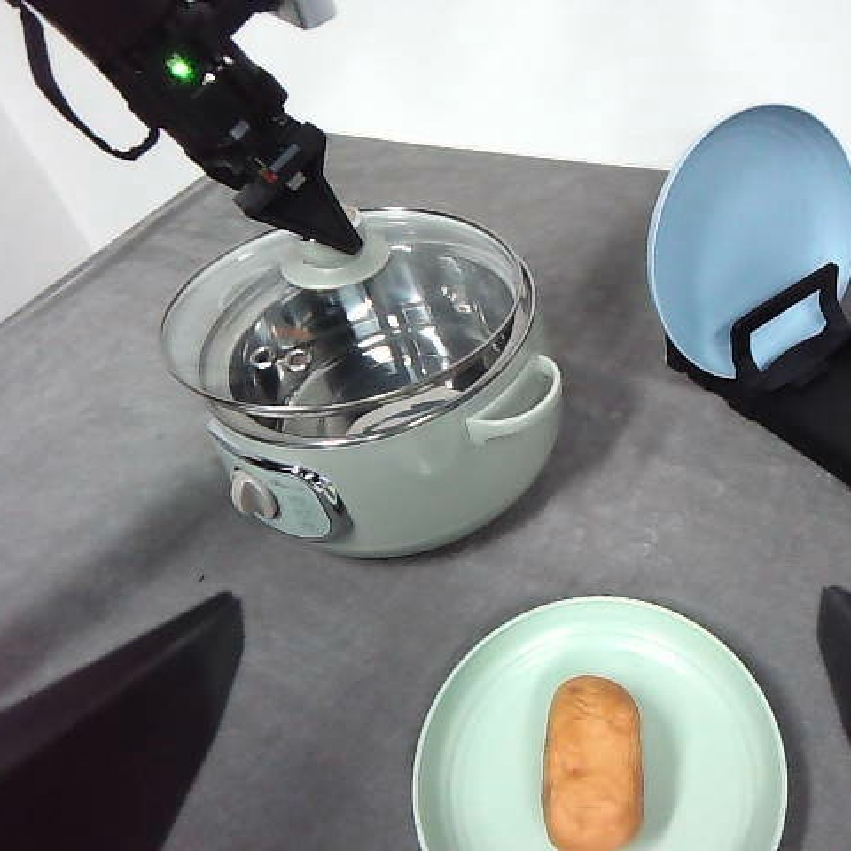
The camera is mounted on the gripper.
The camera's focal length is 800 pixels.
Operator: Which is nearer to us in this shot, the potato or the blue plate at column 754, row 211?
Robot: The potato
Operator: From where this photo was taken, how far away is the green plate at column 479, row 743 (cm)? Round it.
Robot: 47 centimeters
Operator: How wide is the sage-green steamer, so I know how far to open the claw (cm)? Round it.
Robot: 22 centimeters
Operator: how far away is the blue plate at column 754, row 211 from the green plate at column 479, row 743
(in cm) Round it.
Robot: 43 centimeters
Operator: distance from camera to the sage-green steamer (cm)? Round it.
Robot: 51 centimeters
